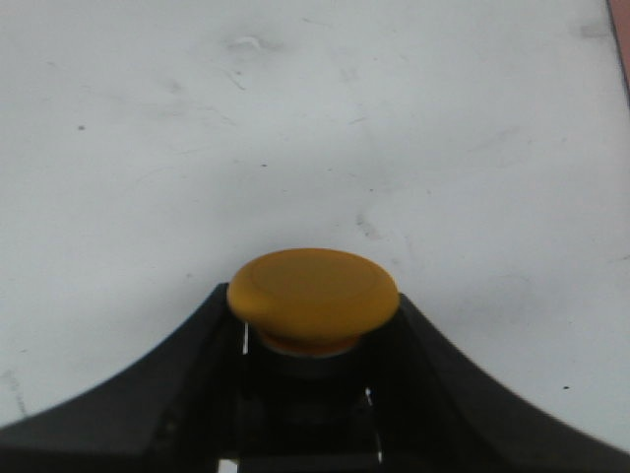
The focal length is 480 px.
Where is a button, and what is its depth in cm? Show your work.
Location: (309, 301)
Endpoints: (228, 301), (398, 301)
Apparent size = 398 - 228 = 170 px
True size ≈ 3.7 cm
Depth = focal length * true size / apparent size = 480 * 3.7 / 170 = 10.4 cm
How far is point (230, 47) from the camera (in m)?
0.237
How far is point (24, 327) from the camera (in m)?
0.229
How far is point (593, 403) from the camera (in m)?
0.255
